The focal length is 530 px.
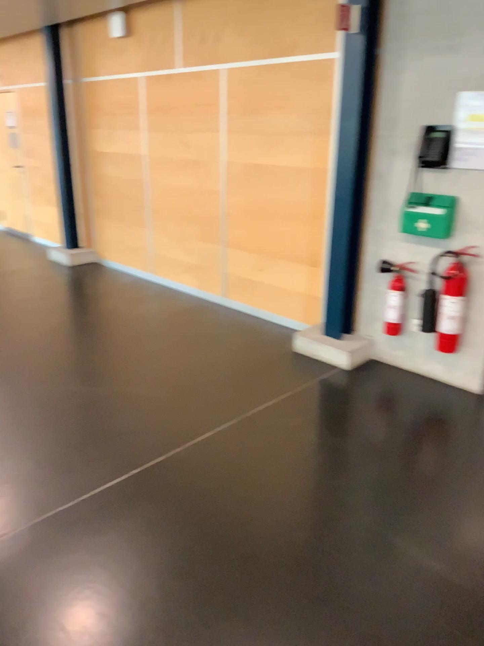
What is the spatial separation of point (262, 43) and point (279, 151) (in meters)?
0.79

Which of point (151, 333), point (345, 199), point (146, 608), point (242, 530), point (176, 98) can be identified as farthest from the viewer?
point (176, 98)

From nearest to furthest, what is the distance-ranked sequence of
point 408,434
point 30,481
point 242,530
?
point 242,530, point 30,481, point 408,434

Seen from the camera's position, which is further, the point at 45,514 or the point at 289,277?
the point at 289,277

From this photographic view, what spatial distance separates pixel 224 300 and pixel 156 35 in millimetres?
2439

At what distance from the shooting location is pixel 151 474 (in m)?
2.59

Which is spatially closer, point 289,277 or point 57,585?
point 57,585

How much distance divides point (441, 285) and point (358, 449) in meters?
1.17

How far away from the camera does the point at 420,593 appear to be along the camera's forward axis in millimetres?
1952

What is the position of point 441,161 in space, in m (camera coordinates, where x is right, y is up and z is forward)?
(1.22, 0.94, 3.24)

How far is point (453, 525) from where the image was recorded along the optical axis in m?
2.28

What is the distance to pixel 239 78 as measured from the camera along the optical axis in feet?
13.9

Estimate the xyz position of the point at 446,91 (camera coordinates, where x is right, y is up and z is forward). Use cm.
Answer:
(121, 133, 315)

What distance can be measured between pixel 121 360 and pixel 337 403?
5.20 feet

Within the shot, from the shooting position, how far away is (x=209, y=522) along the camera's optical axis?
2.28m

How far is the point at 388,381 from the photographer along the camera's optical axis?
141 inches

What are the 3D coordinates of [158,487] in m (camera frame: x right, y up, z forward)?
(-0.39, -0.80, 2.50)

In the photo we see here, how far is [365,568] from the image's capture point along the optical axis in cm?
205

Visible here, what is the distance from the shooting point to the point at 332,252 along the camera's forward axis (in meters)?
3.72

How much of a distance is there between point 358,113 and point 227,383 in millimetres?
1953

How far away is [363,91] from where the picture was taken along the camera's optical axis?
3428 mm

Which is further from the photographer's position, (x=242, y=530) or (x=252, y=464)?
(x=252, y=464)

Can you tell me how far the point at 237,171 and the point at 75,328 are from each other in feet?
6.23
